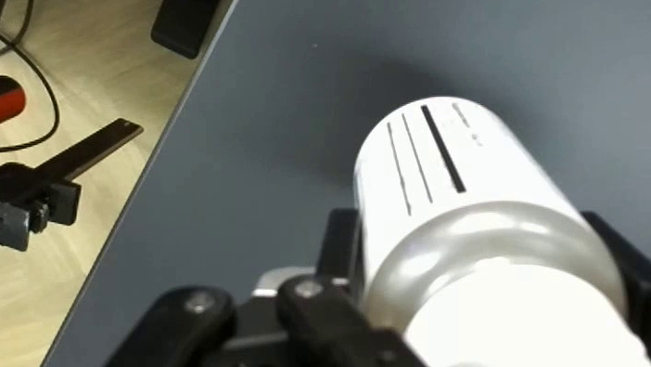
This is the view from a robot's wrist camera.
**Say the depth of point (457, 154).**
15 centimeters

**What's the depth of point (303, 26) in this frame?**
24 centimeters

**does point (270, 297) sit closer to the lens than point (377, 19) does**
yes

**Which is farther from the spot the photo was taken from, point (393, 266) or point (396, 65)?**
point (396, 65)

